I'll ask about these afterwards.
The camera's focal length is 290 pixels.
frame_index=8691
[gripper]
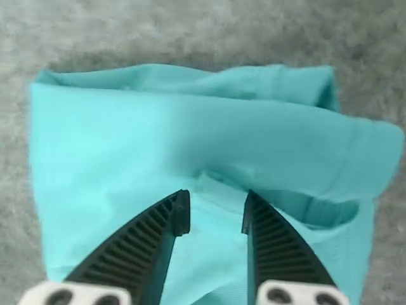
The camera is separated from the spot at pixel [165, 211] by 4.4 inches.
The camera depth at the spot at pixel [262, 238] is 3.8 inches.
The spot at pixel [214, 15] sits 5.7 inches from the camera.
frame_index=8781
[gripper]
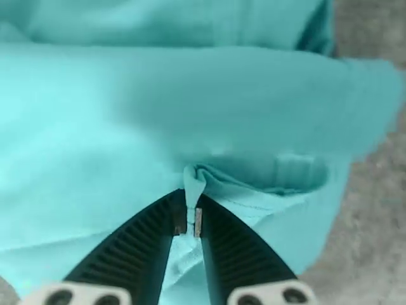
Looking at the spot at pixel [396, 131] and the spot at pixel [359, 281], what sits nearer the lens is the spot at pixel [396, 131].
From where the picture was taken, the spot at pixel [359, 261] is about 7.6 inches away.
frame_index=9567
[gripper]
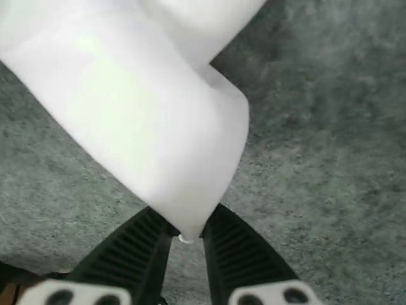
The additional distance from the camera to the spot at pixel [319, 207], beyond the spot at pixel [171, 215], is 2.4 inches.
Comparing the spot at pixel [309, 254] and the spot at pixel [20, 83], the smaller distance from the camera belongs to the spot at pixel [20, 83].
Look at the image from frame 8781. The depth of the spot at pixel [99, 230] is 5.6 inches.
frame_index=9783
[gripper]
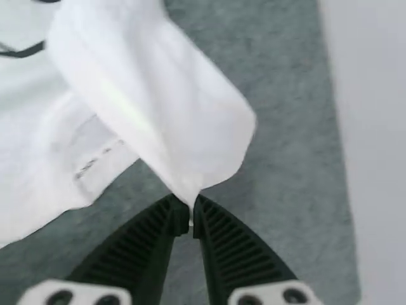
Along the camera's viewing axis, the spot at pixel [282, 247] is 14.1 inches out.
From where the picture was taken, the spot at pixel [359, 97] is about 12.2 inches away.
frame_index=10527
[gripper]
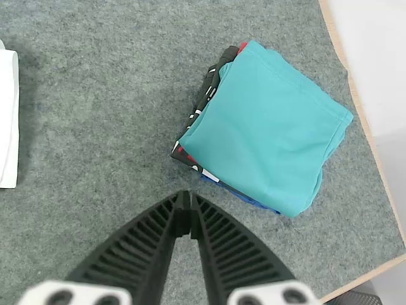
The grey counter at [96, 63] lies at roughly 12.8 inches from the camera.
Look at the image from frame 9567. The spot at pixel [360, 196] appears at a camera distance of 6.9 inches.
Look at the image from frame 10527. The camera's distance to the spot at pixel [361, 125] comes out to 18.5 inches.
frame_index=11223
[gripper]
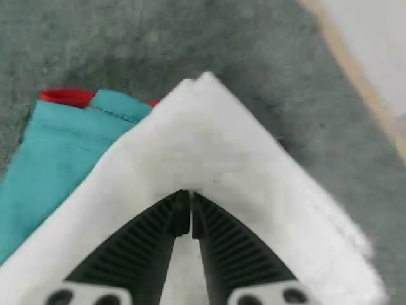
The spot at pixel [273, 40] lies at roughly 9.6 inches from the camera.
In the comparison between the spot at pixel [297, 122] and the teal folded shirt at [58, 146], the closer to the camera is the teal folded shirt at [58, 146].
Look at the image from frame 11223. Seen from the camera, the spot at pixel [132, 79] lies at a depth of 8.4 inches.
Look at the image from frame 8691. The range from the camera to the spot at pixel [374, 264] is 6.6 inches.
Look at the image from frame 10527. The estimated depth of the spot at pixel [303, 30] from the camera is 18.3 inches.
